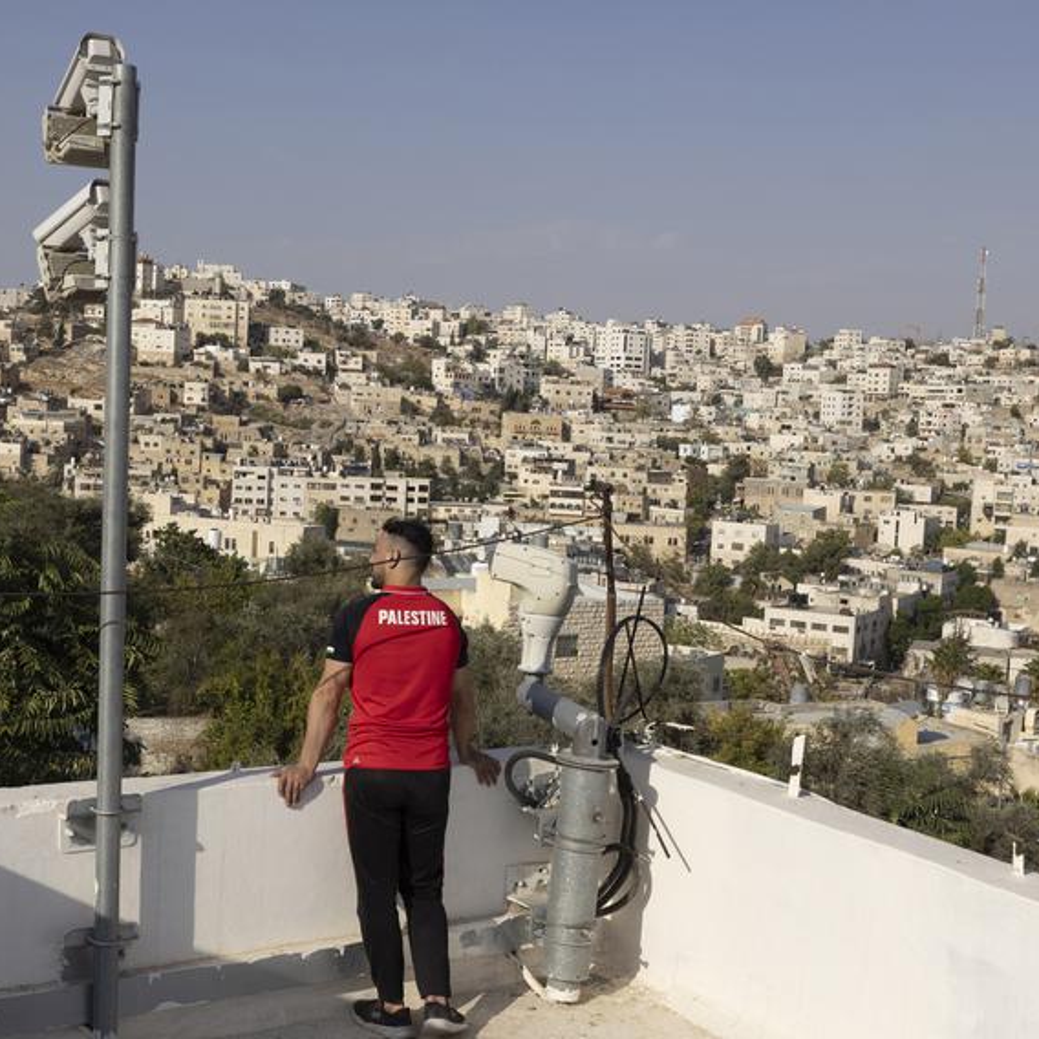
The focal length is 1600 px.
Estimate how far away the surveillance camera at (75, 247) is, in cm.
303.5
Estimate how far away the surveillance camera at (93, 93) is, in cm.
295.3
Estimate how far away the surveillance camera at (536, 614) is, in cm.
357.0
